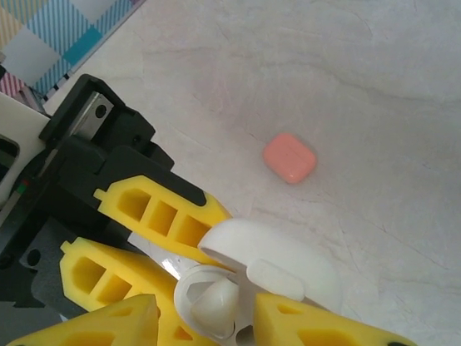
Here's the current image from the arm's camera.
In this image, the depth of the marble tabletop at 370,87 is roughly 38.1 cm.
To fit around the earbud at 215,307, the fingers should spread 1.2 cm.
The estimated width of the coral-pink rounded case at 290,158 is 5.9 cm.
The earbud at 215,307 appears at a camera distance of 9.6 cm.
